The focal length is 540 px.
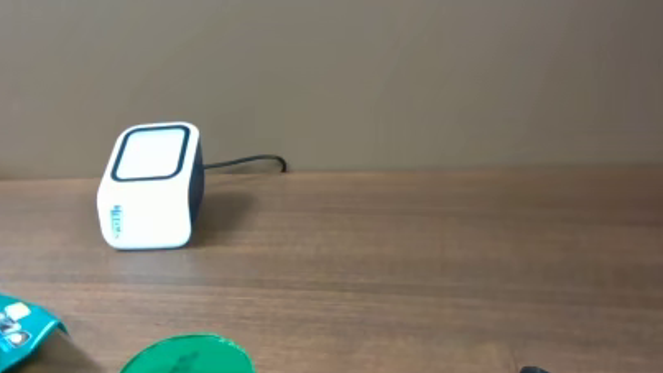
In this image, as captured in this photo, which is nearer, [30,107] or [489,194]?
[489,194]

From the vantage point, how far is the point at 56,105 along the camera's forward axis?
0.626 m

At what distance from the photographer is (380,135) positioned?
617mm

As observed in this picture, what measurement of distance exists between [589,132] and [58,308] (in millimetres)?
550

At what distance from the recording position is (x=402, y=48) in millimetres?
571

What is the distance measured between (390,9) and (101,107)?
356 millimetres

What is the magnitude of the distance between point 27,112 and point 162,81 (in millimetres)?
193

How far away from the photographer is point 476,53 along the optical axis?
1.869 feet

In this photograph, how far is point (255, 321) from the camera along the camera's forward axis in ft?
1.301

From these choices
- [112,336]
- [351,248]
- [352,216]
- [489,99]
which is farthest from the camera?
[489,99]

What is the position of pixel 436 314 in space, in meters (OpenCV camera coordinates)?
(0.074, 0.093, 0.399)

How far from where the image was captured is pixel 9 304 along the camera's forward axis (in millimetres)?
365

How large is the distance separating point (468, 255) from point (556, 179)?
0.182 m

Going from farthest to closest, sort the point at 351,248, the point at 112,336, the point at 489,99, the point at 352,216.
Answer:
the point at 489,99 > the point at 352,216 > the point at 351,248 > the point at 112,336

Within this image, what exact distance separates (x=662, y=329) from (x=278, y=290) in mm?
262

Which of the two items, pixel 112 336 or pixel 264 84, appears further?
pixel 264 84

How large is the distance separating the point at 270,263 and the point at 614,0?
1.324 ft

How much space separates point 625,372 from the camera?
0.346 meters

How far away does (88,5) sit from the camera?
56.7 cm

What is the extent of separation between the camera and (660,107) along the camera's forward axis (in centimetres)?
58.4

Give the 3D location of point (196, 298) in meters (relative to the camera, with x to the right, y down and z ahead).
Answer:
(-0.110, 0.092, 0.424)

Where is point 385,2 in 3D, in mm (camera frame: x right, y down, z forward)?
(52, -185, 551)
